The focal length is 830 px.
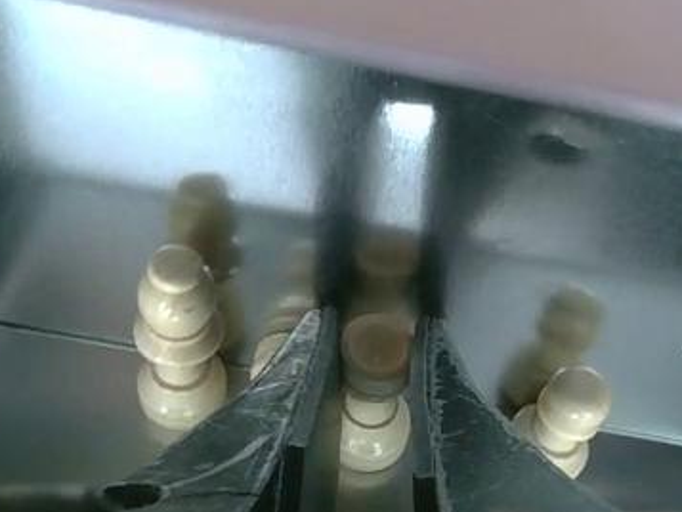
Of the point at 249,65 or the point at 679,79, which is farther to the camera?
the point at 249,65

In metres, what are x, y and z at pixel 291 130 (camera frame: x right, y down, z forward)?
(-0.007, -0.018, 0.121)

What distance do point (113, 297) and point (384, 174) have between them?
63 millimetres

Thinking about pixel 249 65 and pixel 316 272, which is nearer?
pixel 249 65

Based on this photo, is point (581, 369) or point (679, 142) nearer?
point (679, 142)

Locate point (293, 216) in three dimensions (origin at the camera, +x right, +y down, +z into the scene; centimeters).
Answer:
(-0.7, -0.7, 13.5)

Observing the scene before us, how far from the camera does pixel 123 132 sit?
4.96 inches

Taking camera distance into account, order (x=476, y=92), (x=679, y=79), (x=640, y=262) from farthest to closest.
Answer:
(x=640, y=262), (x=476, y=92), (x=679, y=79)

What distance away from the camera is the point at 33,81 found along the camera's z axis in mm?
121

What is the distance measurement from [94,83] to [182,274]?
33 millimetres

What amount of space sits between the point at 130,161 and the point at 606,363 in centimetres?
9.3

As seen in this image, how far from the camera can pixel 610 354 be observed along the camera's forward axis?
0.498 ft

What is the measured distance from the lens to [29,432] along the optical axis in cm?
16.1

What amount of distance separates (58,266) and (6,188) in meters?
0.020

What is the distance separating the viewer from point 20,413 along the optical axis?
16.2cm

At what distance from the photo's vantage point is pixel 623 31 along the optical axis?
60 mm

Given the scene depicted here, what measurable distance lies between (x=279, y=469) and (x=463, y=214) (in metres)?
0.060

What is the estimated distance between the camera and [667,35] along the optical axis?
6.0 centimetres

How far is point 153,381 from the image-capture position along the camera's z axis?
0.156 m

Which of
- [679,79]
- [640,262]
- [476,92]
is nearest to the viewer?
[679,79]

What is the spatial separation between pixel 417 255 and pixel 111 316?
0.063 metres

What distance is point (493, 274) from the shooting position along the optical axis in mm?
139

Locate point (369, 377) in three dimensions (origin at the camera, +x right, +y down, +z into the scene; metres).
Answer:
(0.004, 0.016, 0.110)
